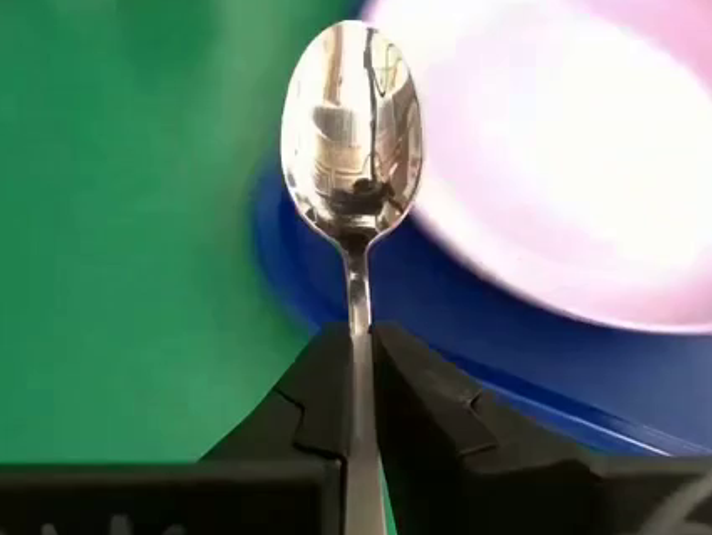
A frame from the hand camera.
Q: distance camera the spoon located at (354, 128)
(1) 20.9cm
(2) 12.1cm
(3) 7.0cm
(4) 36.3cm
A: (2) 12.1cm
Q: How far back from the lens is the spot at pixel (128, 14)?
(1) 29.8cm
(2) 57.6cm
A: (1) 29.8cm
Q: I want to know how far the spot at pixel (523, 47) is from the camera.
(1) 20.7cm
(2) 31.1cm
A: (2) 31.1cm
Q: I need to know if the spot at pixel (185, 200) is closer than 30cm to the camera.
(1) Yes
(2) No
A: (1) Yes
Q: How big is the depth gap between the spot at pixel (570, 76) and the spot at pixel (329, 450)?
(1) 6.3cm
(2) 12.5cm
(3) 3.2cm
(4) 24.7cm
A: (4) 24.7cm
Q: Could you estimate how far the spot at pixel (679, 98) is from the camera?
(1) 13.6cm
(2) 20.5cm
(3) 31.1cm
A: (3) 31.1cm
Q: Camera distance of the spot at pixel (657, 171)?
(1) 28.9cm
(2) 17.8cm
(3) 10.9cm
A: (1) 28.9cm
